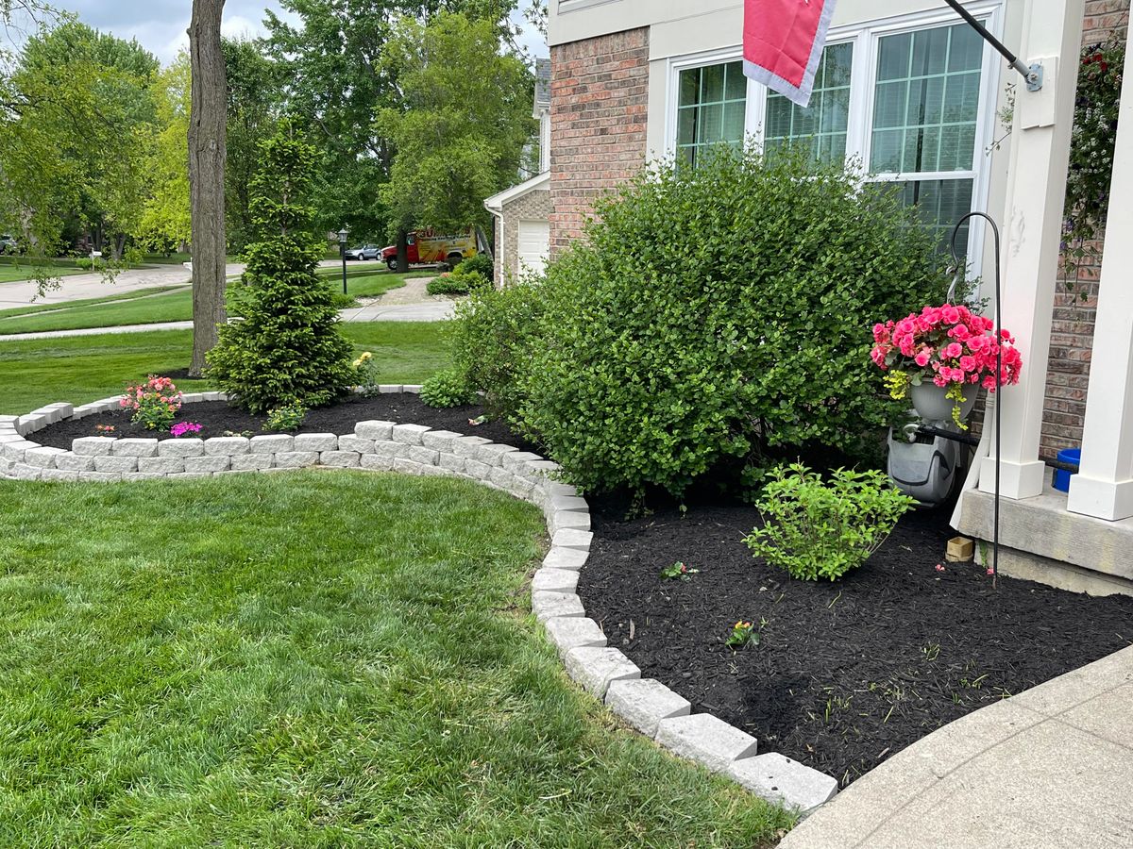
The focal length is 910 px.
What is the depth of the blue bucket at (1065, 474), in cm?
430.5
